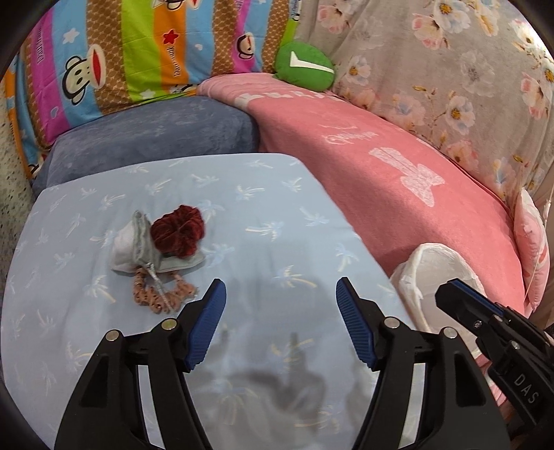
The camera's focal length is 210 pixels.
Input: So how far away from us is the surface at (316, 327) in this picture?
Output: ~225 millimetres
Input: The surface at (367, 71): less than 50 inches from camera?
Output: yes
